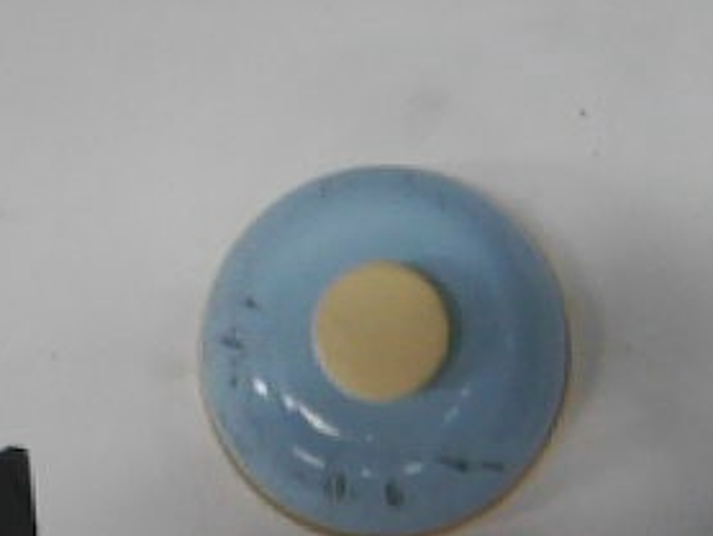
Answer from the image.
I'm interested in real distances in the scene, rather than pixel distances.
As the crow flies, the spot at (x=342, y=196) to the spot at (x=655, y=134) is 6.6 centimeters.
In camera coordinates, the spot at (x=560, y=352) has a depth of 19.8 centimeters.
Judging by eye, the spot at (x=527, y=211) is 22.8 centimeters from the camera.
From the spot at (x=560, y=352) to the spot at (x=527, y=211) it is 3.8 centimeters.
The camera's distance to the spot at (x=301, y=465) comes out to 19.0 centimeters.
The depth at the spot at (x=655, y=134) is 22.8 centimeters.
